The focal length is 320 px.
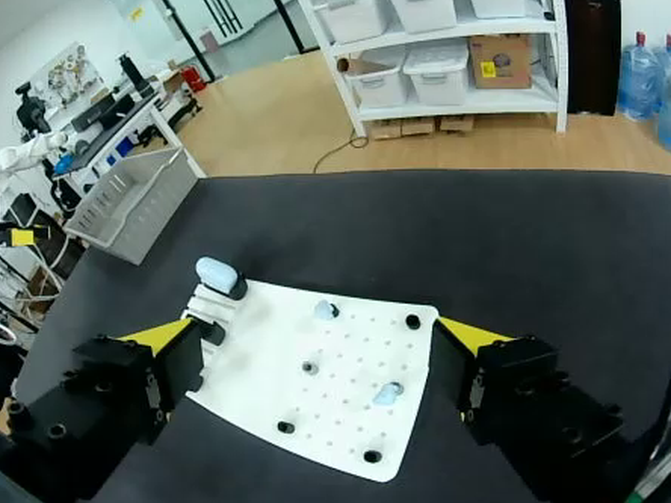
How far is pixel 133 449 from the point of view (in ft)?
0.918

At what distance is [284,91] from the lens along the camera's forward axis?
268.5cm

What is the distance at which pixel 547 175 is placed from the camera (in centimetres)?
30.6

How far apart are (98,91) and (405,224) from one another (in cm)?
478.1

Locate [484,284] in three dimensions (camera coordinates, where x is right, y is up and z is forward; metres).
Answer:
(0.137, -0.034, 0.273)

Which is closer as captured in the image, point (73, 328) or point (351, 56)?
point (73, 328)

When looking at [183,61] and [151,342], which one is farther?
[183,61]

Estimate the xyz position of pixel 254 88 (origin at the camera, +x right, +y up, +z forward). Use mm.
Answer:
(-874, 1746, 3051)

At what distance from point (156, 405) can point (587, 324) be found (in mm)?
300

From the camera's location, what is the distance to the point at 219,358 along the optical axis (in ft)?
1.044

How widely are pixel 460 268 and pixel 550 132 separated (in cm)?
151.7

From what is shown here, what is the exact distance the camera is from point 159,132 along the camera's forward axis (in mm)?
3364

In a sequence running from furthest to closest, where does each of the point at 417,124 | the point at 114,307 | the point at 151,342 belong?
the point at 417,124
the point at 114,307
the point at 151,342

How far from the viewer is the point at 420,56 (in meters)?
1.347

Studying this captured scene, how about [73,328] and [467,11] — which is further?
[467,11]

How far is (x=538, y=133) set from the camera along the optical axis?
130.4 cm

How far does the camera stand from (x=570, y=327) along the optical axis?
215mm

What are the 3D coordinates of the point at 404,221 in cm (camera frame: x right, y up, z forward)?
(7.7, 3.3, 35.3)

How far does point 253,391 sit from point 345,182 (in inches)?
11.39

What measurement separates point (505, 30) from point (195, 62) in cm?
428.0

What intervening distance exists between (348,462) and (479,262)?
0.216 metres

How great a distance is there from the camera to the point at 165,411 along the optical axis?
0.075 meters

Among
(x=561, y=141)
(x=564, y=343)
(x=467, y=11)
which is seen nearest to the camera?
(x=564, y=343)
